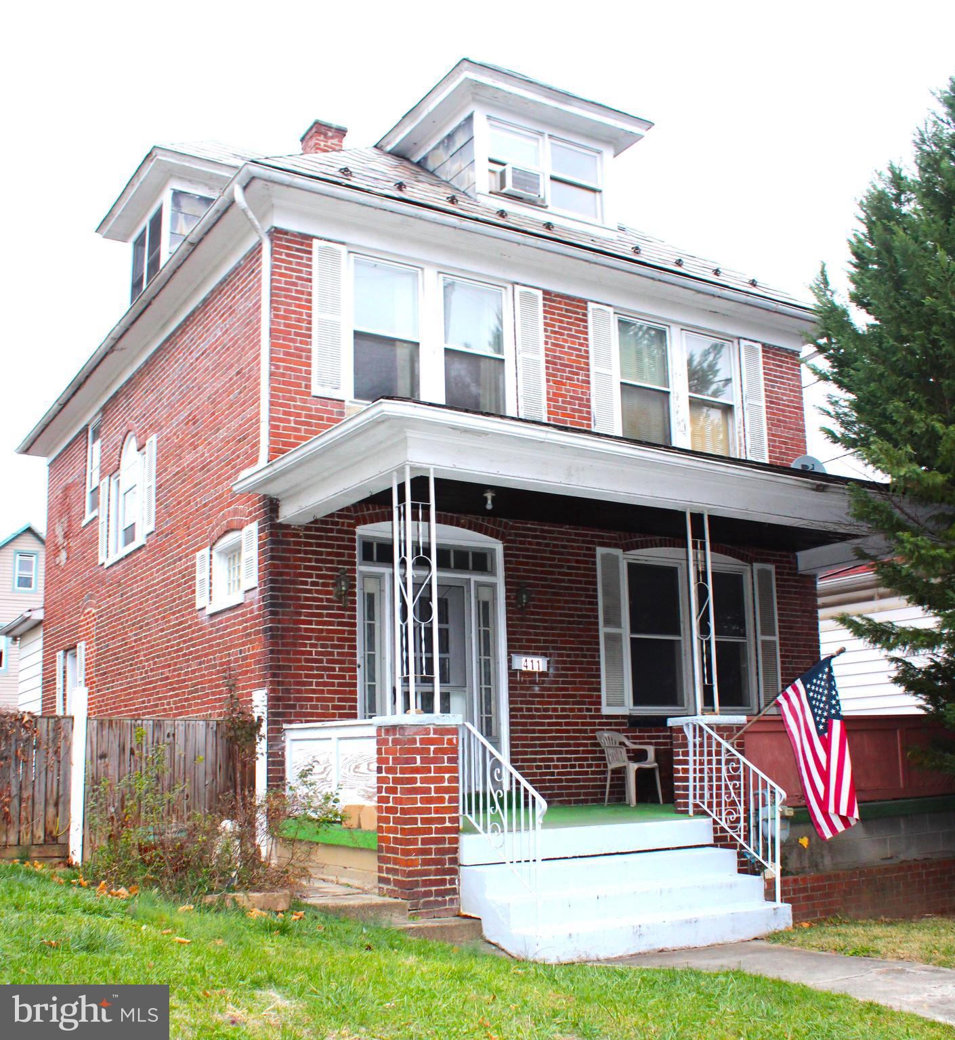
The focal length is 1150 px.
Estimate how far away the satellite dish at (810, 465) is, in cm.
1326.6
